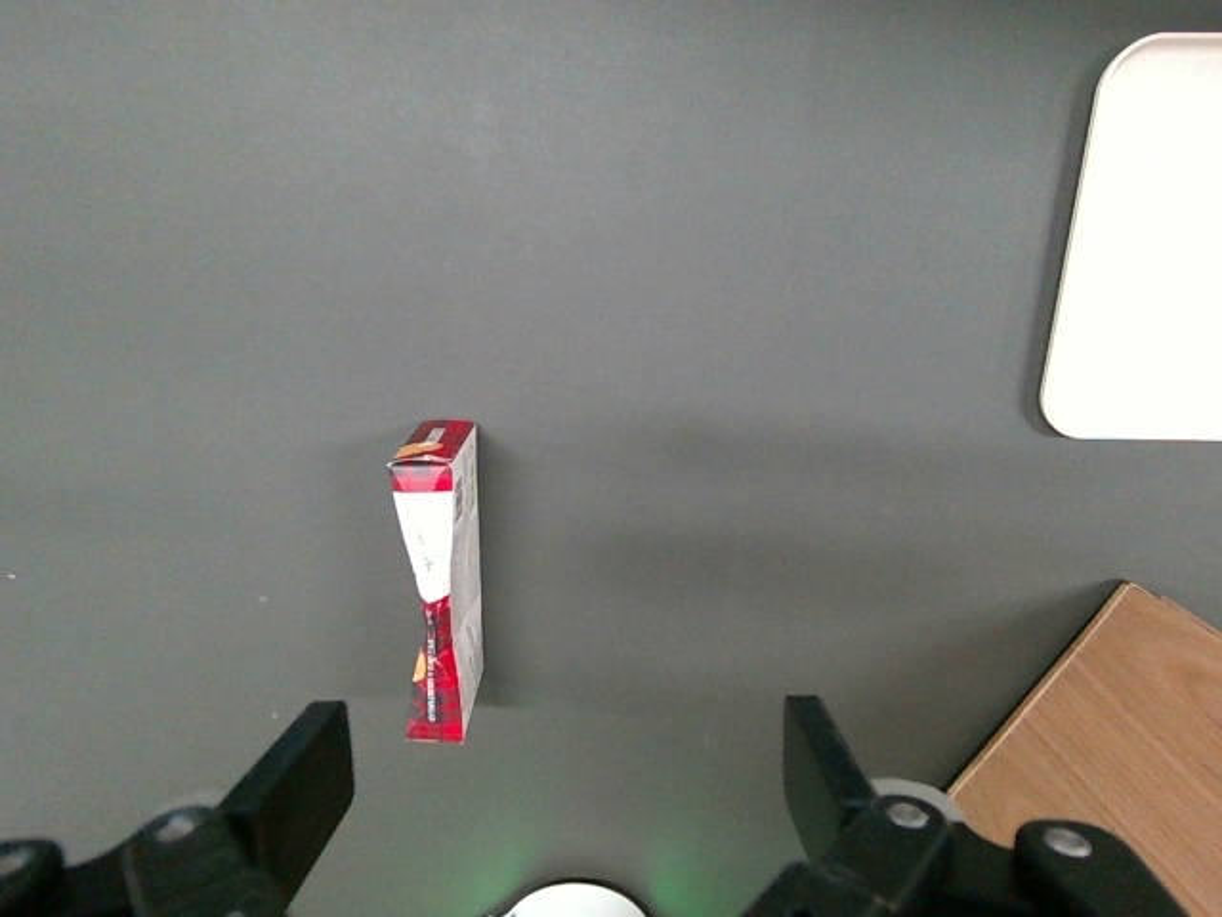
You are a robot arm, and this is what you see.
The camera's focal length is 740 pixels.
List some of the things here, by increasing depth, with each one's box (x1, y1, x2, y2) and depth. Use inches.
- red and white box: [390, 420, 483, 743], 18.2 in
- brown wooden box: [949, 585, 1222, 915], 20.4 in
- white tray: [1041, 34, 1222, 439], 21.0 in

